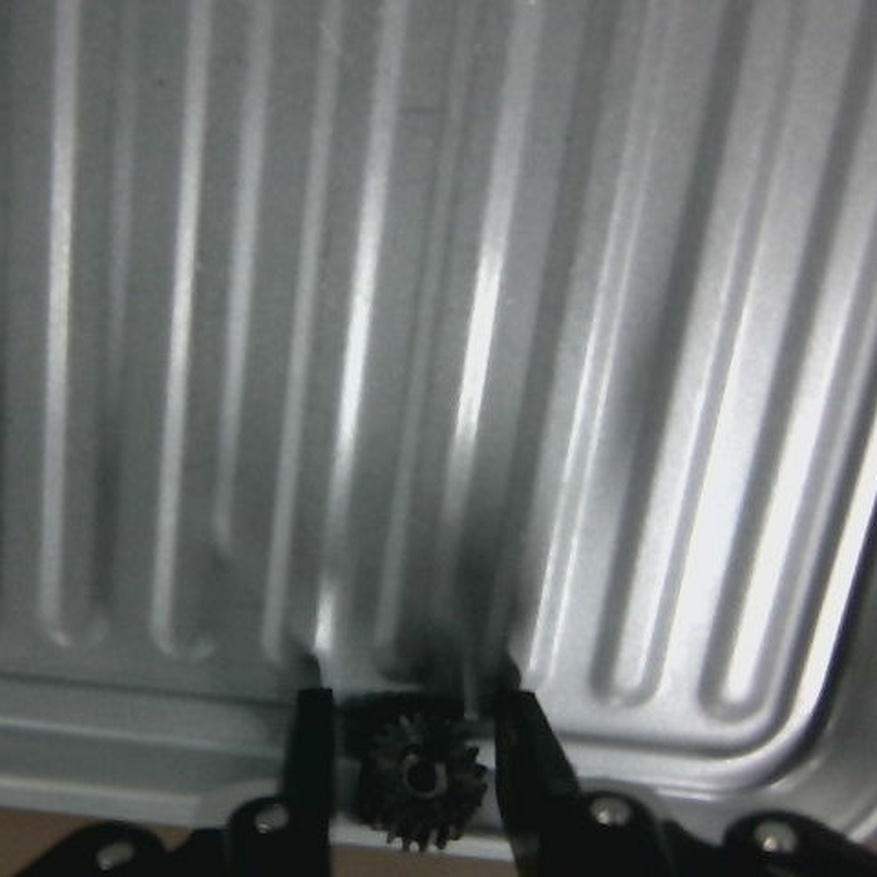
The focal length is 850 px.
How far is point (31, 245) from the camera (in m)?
0.141
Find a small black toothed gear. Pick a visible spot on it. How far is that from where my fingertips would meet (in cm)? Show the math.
Where the fingertips would meet: at (413, 744), depth ≈ 16.0 cm
Small black toothed gear: at (422, 777), depth ≈ 15.0 cm
Ahead = object depth - fingertip depth = 15.0 - 16.0 = -1.0 cm
Right of the fingertips ≈ 0.1 cm
Down from the fingertips ≈ 0.2 cm
Straight-line distance = √(ahead² + right² + down²) = √((-1.0)² + 0.1² + 0.2²) = 1.0 cm
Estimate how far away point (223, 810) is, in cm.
15.3
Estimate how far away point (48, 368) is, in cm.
14.6
